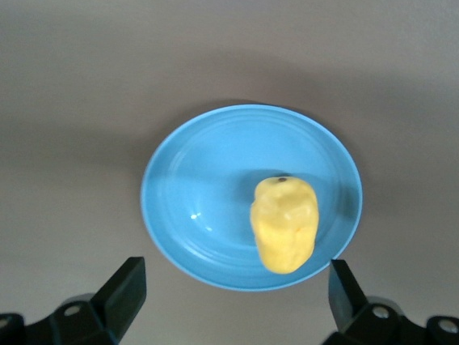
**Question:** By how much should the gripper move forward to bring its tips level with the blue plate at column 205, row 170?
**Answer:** around 12.5 centimeters

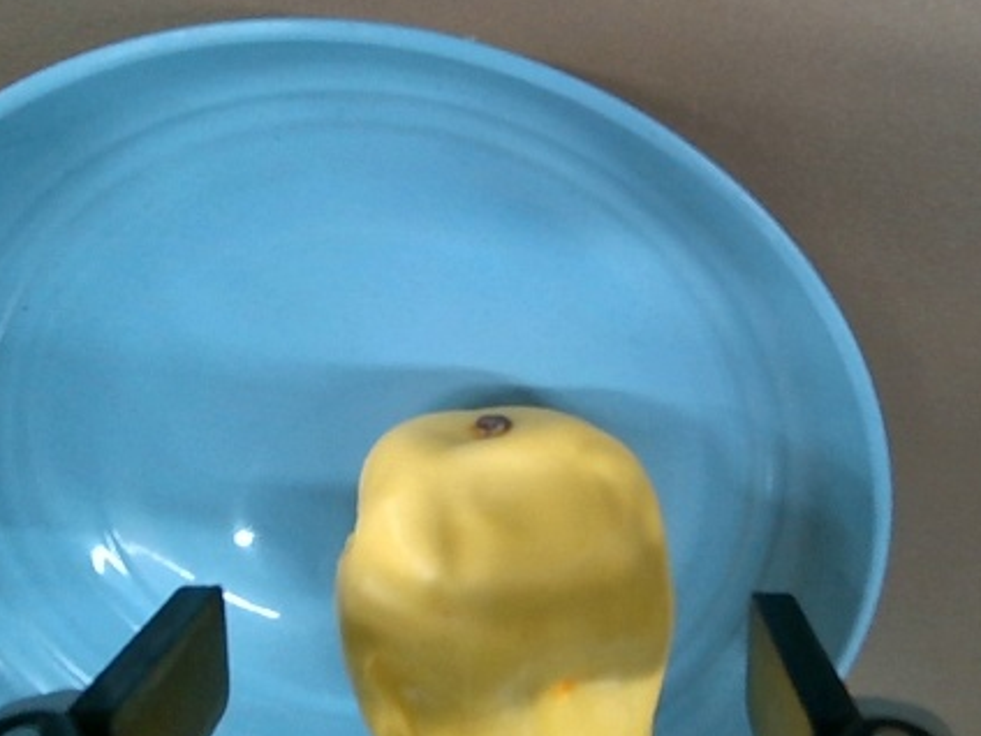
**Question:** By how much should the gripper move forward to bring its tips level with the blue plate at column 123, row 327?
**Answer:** around 0.7 centimeters

